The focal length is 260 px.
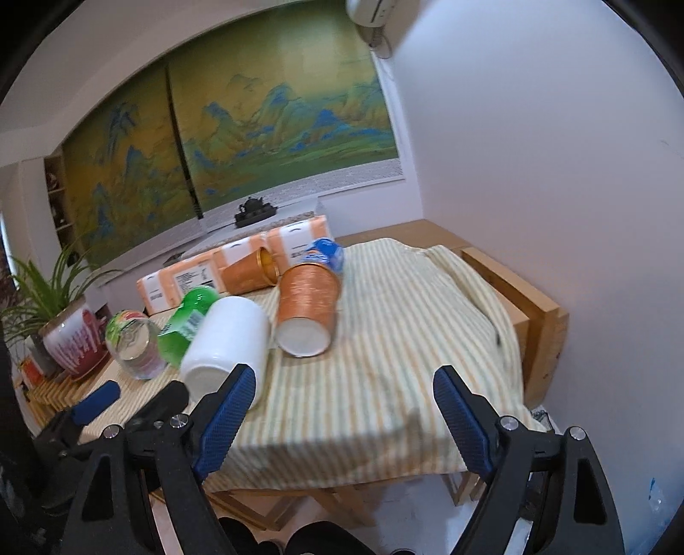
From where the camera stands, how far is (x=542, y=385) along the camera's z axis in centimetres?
69.9

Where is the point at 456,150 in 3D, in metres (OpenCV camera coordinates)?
(0.548, -0.698, 1.041)

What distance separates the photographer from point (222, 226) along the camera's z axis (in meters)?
1.784

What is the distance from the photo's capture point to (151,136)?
1.357m

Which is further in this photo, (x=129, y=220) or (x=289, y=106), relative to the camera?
(x=129, y=220)

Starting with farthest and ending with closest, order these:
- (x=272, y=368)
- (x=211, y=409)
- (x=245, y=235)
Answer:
(x=245, y=235) > (x=272, y=368) > (x=211, y=409)

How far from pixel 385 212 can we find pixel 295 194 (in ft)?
2.180

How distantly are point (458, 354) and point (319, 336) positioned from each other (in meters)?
0.129

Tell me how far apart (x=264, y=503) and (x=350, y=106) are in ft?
7.336

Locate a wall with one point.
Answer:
(555, 170)

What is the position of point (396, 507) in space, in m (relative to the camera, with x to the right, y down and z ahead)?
(0.177, 0.694, 0.639)

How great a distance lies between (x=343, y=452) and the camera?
0.580 feet

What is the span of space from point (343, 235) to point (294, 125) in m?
0.886

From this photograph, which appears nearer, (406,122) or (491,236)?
(491,236)

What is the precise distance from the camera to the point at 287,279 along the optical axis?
0.290 meters

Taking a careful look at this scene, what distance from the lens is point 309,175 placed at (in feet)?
5.525

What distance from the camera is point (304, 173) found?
1676mm

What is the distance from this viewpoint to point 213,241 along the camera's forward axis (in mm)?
1207
